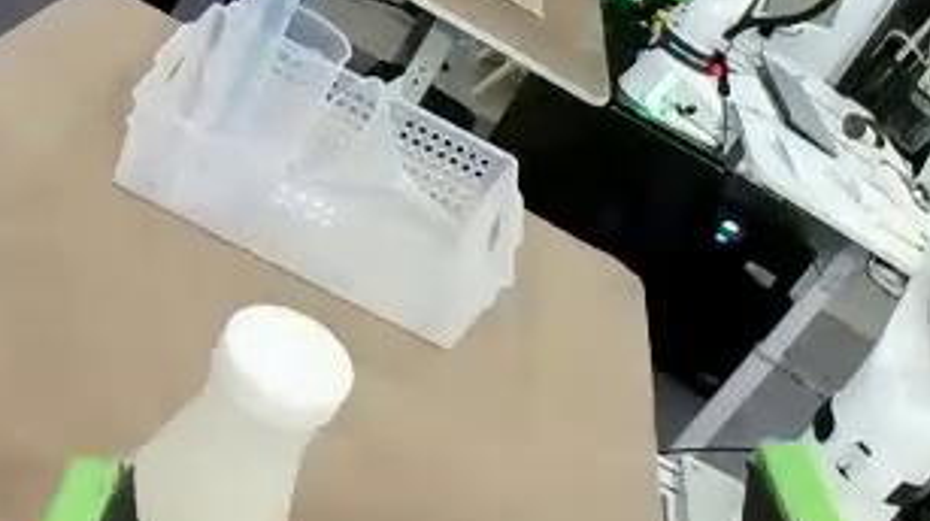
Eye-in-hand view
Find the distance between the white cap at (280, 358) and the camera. About 39 centimetres.
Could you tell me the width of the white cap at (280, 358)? About 5 centimetres.
